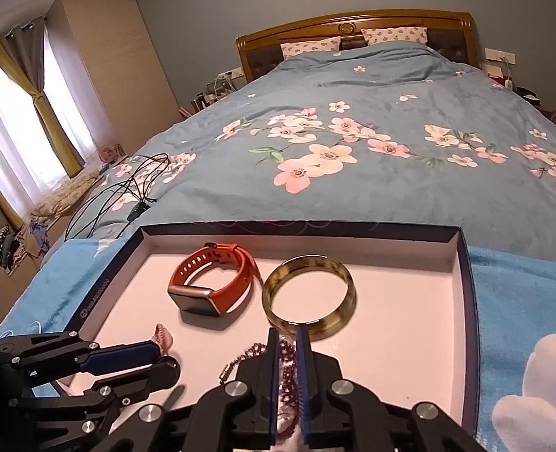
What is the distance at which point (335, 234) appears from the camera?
192 mm

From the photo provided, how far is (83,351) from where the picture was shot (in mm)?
138

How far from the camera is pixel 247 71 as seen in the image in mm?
2067

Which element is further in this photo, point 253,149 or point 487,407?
point 253,149

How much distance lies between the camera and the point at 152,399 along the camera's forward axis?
146 millimetres

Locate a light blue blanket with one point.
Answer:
[551,316]

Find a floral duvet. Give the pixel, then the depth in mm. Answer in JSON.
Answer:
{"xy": [372, 147], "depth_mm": 492}

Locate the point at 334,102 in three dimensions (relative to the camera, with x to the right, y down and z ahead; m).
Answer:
(0.167, -0.381, 0.767)

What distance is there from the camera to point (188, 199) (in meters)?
0.487

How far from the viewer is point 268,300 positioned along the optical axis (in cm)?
18.1

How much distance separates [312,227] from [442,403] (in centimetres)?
14.4

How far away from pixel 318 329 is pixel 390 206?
24.2cm

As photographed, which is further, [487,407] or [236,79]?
[236,79]

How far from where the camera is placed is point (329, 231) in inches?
7.61

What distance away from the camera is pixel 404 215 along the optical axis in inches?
12.76

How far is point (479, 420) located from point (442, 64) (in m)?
1.733

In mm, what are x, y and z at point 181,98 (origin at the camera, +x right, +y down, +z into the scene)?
(-1011, -1379, 2580)

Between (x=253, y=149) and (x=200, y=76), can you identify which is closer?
(x=253, y=149)

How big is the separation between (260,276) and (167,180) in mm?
673
